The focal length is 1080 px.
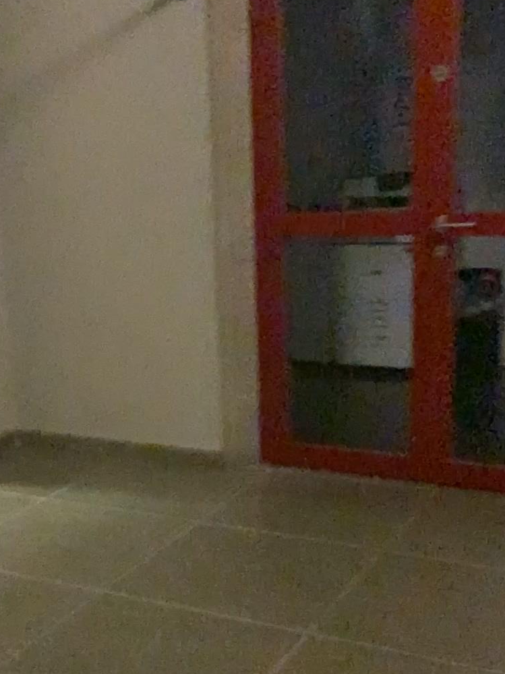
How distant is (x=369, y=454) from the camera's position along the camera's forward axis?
15.1 feet

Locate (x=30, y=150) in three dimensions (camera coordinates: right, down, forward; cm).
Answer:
(-103, -86, 495)

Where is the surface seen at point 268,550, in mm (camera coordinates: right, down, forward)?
(54, 747, 3769)

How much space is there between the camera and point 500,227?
426cm

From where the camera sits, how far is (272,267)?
185 inches

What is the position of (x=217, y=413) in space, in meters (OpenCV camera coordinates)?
(-0.16, 0.34, 4.81)

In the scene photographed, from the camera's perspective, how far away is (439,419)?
4.42m

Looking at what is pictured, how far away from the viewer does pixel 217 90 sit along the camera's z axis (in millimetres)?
4486

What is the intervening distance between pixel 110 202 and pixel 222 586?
2001 mm

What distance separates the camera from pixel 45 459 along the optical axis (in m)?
4.85

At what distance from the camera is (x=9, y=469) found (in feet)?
15.5

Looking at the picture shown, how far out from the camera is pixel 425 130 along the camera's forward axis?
13.9 feet

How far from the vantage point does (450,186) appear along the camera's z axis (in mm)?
4390
